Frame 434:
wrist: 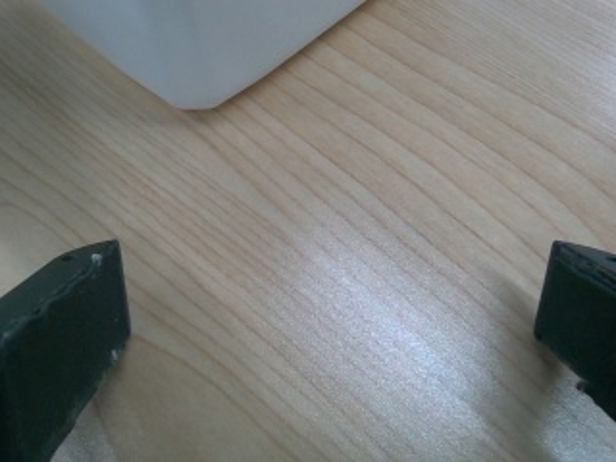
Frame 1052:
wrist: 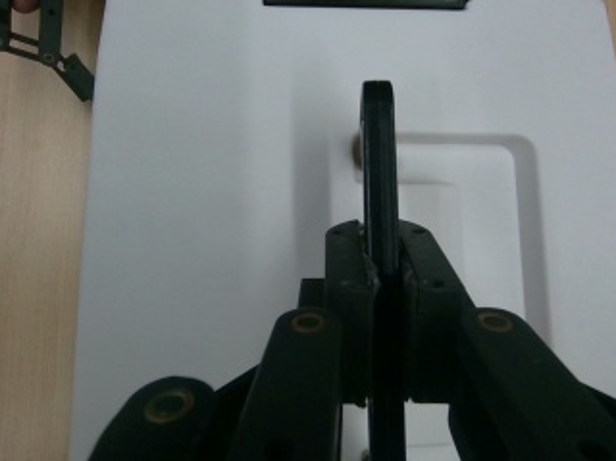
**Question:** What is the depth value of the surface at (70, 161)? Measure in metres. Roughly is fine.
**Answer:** 0.28

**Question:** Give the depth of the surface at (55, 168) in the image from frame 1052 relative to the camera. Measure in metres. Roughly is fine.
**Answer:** 0.28

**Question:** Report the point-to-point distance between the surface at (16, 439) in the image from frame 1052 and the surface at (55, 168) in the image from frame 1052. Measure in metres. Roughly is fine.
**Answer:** 0.17

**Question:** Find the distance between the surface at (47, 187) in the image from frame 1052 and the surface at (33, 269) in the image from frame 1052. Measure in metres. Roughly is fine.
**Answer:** 0.05

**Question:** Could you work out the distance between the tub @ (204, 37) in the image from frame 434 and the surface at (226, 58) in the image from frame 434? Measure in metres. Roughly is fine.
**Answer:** 0.01

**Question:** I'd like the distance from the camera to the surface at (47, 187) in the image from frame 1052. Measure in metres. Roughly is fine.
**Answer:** 0.28

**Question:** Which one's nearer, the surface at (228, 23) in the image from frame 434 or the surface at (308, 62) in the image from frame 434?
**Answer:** surface at (228, 23) in the image from frame 434

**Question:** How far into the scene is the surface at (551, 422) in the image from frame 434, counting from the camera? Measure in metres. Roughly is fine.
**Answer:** 0.09

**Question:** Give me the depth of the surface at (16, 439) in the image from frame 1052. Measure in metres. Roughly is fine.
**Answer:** 0.26

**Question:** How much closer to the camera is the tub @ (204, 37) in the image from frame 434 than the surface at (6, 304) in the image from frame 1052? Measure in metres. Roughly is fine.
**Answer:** 0.18

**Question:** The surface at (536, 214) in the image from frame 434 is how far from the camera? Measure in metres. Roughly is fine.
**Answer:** 0.11

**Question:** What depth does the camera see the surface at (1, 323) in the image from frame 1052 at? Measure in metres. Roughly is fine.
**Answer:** 0.27

